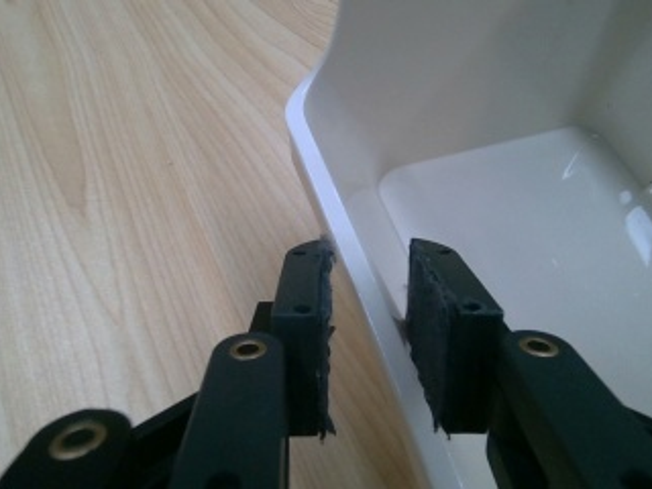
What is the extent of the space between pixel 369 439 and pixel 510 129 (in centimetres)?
14.7

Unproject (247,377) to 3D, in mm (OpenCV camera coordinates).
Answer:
(-11, 19, 62)

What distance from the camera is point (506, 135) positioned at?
20.3cm

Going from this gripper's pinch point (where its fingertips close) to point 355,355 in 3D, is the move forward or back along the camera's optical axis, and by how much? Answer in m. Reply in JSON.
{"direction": "forward", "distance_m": 0.041}

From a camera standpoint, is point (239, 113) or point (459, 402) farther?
point (239, 113)

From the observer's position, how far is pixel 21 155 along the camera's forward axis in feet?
0.60

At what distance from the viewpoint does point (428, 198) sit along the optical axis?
189mm

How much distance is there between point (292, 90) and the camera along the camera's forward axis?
0.22 metres

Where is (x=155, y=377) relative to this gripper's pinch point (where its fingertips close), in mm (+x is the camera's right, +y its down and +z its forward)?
(-66, 37, 33)

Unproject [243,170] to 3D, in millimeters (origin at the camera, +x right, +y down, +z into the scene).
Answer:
(-35, -32, 191)

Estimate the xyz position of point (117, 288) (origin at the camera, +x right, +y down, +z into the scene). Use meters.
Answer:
(-0.075, 0.016, 0.159)

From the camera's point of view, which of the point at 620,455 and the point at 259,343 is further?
the point at 259,343

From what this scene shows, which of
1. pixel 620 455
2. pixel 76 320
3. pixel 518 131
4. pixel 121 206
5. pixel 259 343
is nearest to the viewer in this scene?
pixel 620 455

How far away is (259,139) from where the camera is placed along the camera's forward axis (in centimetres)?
20.1

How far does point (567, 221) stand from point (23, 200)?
0.22m

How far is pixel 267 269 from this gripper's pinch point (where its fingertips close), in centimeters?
6.5

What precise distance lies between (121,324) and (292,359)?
0.333 ft

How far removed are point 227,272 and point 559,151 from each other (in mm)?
160

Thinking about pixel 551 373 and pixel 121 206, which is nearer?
pixel 551 373

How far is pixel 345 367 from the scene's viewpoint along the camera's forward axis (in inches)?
5.96

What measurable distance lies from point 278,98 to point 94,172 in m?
0.09

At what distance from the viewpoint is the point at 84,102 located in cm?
20.1

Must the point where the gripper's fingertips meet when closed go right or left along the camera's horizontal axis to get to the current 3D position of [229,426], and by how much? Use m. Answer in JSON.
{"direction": "left", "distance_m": 0.022}

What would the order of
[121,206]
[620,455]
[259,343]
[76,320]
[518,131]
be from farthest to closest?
[518,131] > [121,206] > [76,320] > [259,343] > [620,455]

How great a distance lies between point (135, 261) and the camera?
0.540ft

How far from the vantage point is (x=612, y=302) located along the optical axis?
171 millimetres
